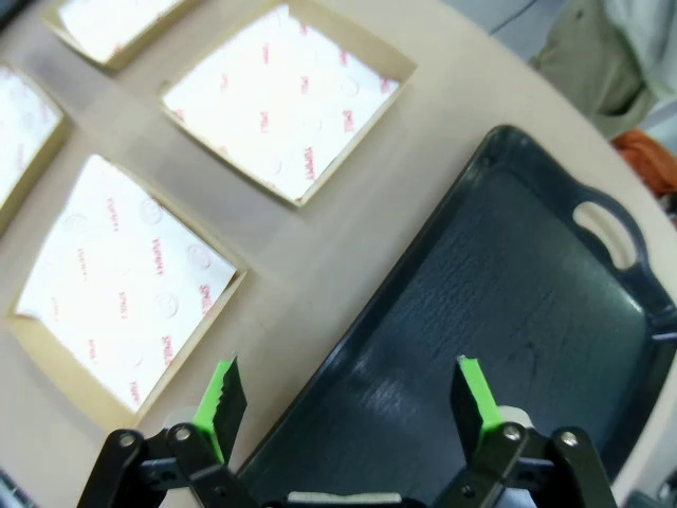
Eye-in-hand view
Depth to the surface at <171, 118>, please. In inches, please. Say it as you would aloud.
ten inches
Estimate depth: the surface at <95, 178>. In inches, please. Say it as you would aloud.
eight inches
Which would the camera see as farther away: the surface at <490, 112> or the surface at <308, 365>?
the surface at <490, 112>
